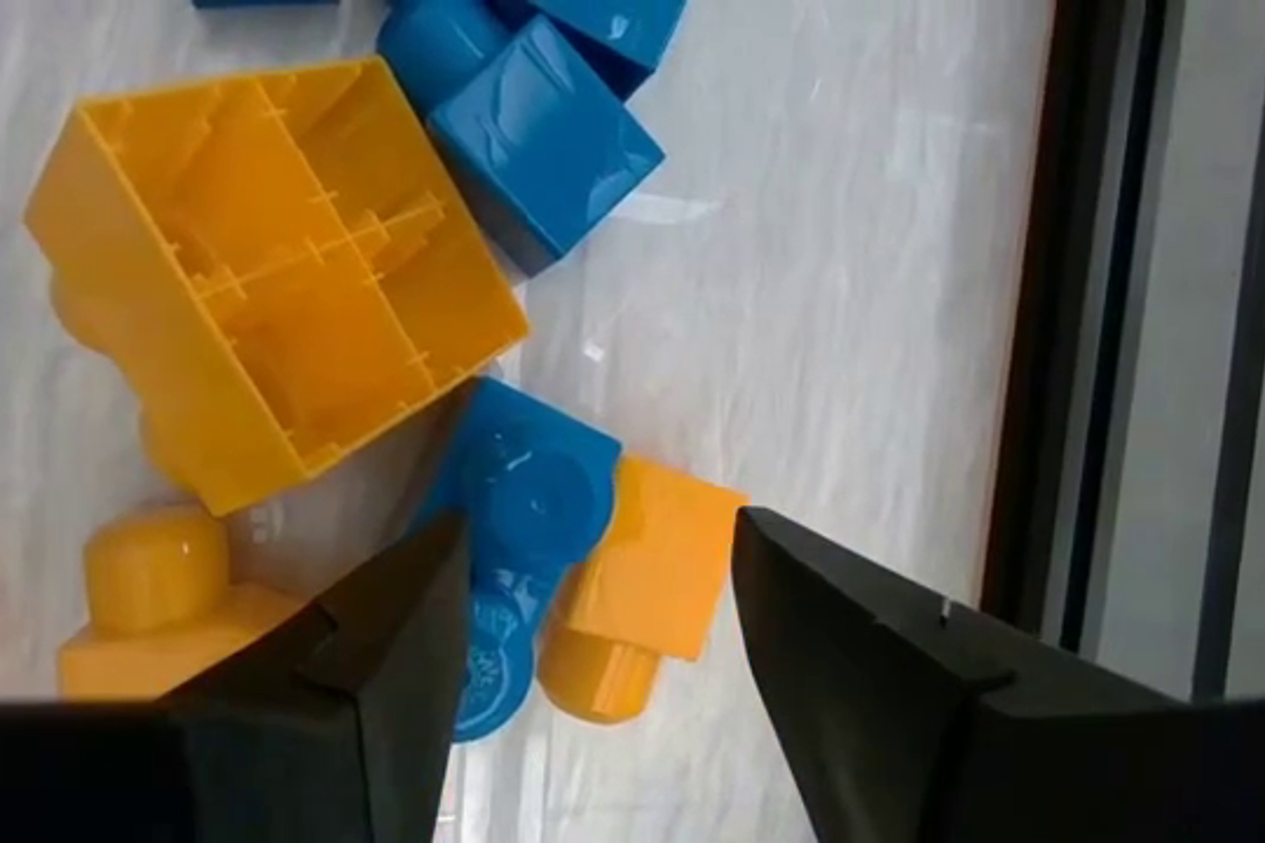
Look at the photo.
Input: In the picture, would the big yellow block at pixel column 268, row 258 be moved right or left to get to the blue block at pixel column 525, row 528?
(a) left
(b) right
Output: (b)
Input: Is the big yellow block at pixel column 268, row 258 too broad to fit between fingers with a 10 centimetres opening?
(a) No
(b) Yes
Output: (a)
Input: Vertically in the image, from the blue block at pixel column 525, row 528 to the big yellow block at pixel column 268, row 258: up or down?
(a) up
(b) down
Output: (a)
